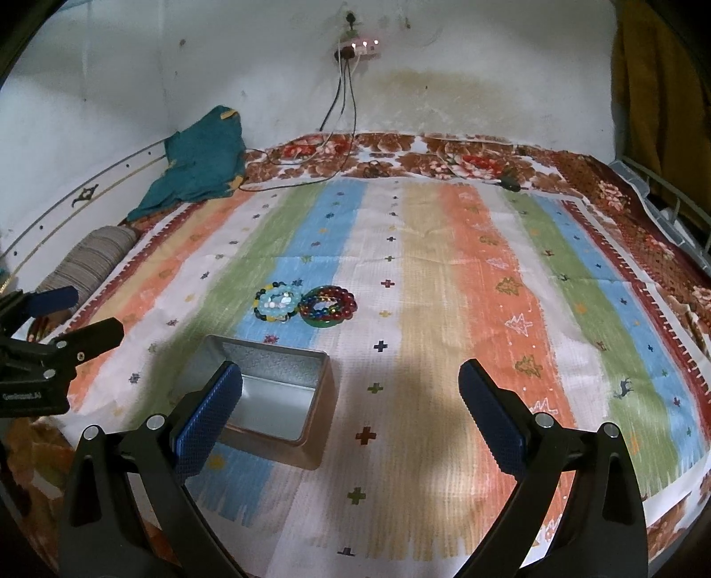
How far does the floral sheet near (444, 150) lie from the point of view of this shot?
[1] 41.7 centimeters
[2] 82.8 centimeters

[2] 82.8 centimeters

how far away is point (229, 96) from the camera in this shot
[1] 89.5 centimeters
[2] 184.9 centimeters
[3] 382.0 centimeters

[1] 89.5 centimeters

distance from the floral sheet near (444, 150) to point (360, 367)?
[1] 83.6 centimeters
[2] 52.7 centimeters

[1] 83.6 centimeters

